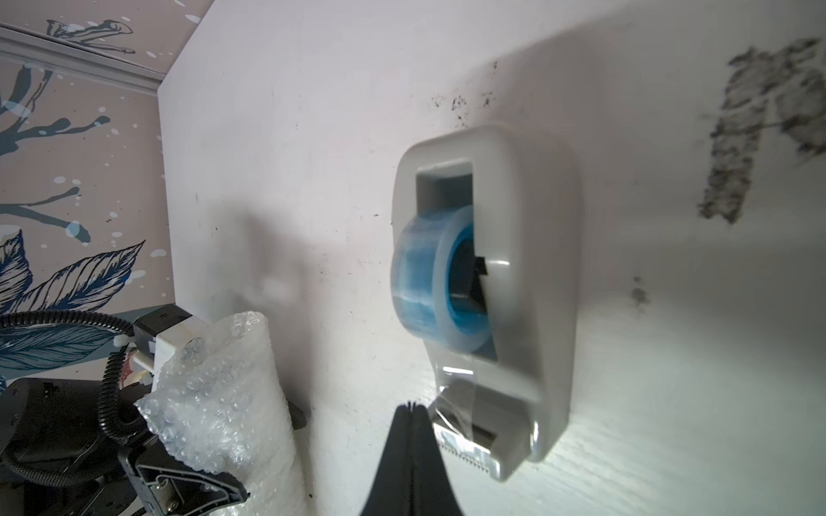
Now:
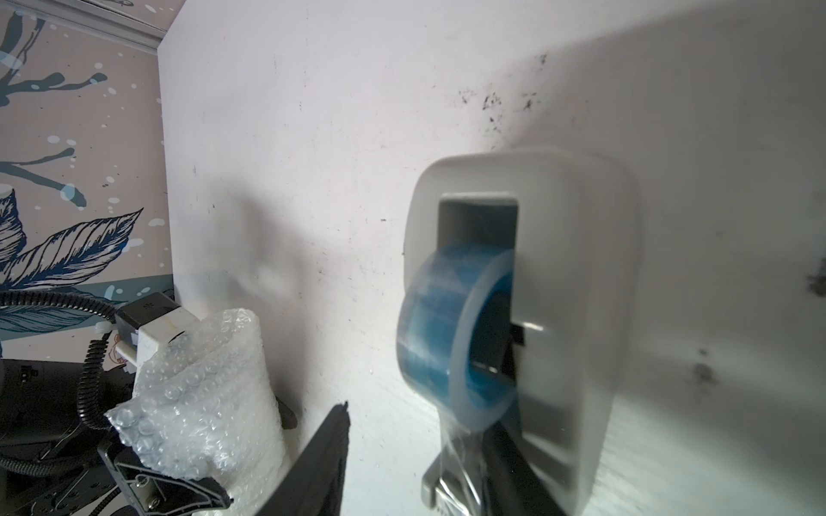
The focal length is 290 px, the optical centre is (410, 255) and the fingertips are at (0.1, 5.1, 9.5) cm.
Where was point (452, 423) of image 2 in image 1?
[444, 349]
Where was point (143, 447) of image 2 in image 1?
[168, 435]
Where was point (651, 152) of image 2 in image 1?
[581, 127]
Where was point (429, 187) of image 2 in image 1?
[407, 165]
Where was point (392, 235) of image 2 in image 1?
[384, 227]
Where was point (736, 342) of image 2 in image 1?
[658, 266]
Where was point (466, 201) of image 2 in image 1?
[436, 173]
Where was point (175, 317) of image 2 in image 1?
[189, 325]
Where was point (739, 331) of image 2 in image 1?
[659, 257]
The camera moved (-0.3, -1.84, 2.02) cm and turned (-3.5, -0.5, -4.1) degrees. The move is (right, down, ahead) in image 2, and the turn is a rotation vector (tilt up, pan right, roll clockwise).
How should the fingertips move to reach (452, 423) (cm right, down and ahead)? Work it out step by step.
In image 1: (444, 349)
Lens distortion: small
Corrected for the turn = (444, 349) rotated by (3.5, 0.5, 4.1) degrees = (440, 332)
Parallax in y = 332 - 423 = -91 px
Pixels from centre = 332 - 255 = 77 px
Depth = (focal length * move down - pixels from centre * move ahead) / parallax = (290 * (-1.84) - 77 * 2.02) / (-91) = (-533.6 - 155.54) / (-91) = -689.14 / (-91) = 7.6 cm
Right of the camera ~ 1.1 cm
Down from the camera ~ 4.1 cm
Offset = (right, down, depth) - fingertips = (1.1, 4.1, 7.6) - (0.1, 5.1, 9.5) = (1.0, -1.0, -1.9) cm
If I closed now, would that point be between the fingertips? maybe
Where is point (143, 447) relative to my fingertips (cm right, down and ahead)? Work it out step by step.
In image 1: (168, 435)
Lens distortion: small
Corrected for the turn = (168, 435) rotated by (3.5, 0.5, 4.1) degrees = (169, 393)
Parallax in y = 393 - 447 = -54 px
Pixels from centre = 393 - 255 = 138 px
Depth = (focal length * move down - pixels from centre * move ahead) / parallax = (290 * (-1.84) - 138 * 2.02) / (-54) = (-533.6 - 278.76) / (-54) = -812.36 / (-54) = 15.0 cm
Right of the camera ~ -13.9 cm
Down from the camera ~ 9.3 cm
Offset = (right, down, depth) - fingertips = (-13.9, 9.3, 15.0) - (0.1, 5.1, 9.5) = (-14.0, 4.2, 5.5) cm
If I closed now, would that point be between the fingertips? no
